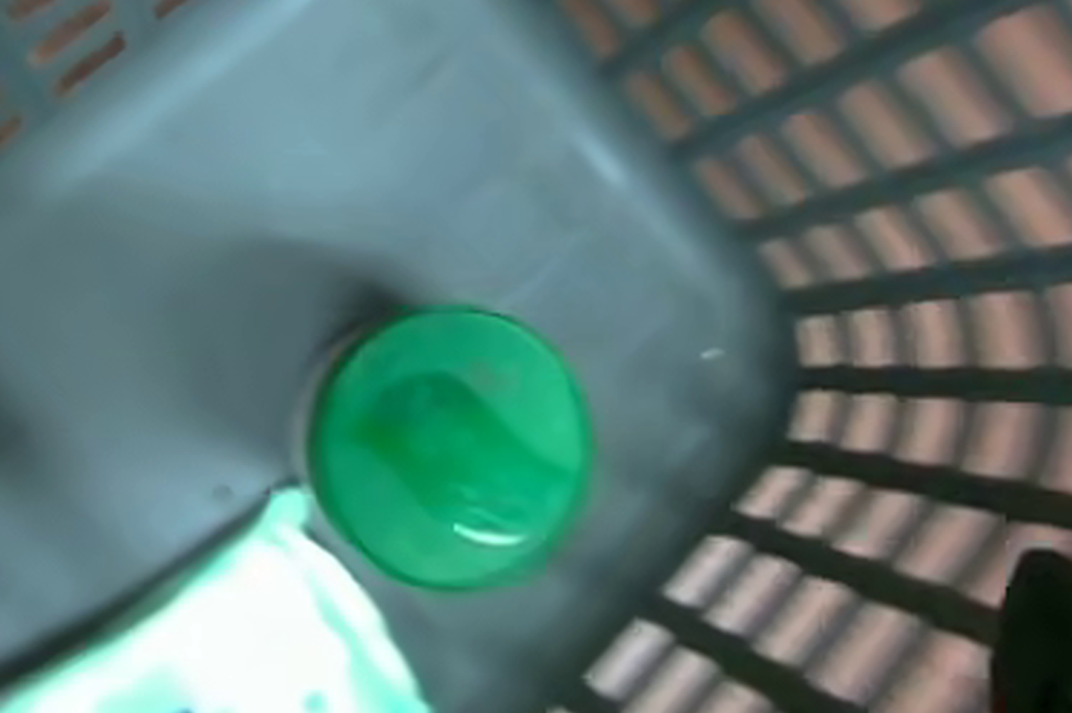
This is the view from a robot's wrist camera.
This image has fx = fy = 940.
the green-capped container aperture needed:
2.2 inches.
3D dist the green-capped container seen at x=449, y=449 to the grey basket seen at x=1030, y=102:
5.9 inches.
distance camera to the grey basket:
8.1 inches.
